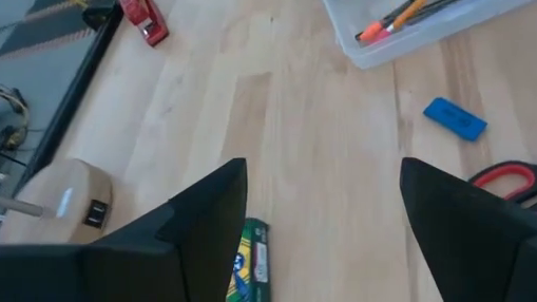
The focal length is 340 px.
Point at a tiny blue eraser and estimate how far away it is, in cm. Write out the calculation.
Pixel: (443, 111)
Edge pixels: (430, 104), (480, 133)
Size in the image = √((480 − 430)² + (133 − 104)²) = 58 px
True size ≈ 4.7 cm
Depth = focal length × true size / size in the image = 340 × 4.7 / 58 = 27.6 cm
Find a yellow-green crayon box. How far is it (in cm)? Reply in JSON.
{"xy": [248, 285], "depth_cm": 26.0}
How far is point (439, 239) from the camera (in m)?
0.084
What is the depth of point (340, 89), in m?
0.355
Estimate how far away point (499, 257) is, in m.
0.063
